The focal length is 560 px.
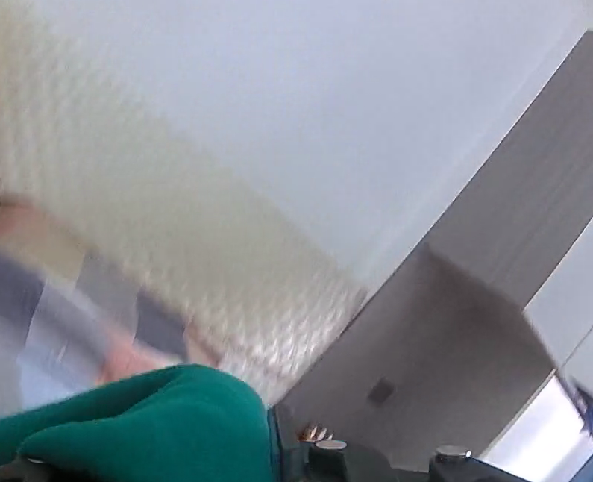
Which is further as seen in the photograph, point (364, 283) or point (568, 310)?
point (364, 283)

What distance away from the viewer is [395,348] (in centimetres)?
187.6

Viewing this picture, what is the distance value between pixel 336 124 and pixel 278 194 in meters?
0.266

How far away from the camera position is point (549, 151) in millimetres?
1641

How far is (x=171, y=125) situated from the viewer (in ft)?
4.362

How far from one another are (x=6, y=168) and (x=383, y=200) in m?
1.096

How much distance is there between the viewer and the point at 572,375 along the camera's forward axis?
5.054 feet

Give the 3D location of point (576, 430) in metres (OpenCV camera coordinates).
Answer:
(1.081, 0.688, 1.850)

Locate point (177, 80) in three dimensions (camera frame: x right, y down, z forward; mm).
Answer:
(-294, -408, 1354)

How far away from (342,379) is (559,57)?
1.419 m

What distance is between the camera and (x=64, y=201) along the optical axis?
1.234 m

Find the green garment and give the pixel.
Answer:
[175, 439]

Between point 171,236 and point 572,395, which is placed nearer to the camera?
point 171,236

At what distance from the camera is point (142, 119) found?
1283mm

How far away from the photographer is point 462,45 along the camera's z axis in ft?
5.509

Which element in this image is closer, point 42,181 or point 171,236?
point 42,181

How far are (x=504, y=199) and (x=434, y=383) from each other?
0.675 m

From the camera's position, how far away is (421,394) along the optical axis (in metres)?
1.872
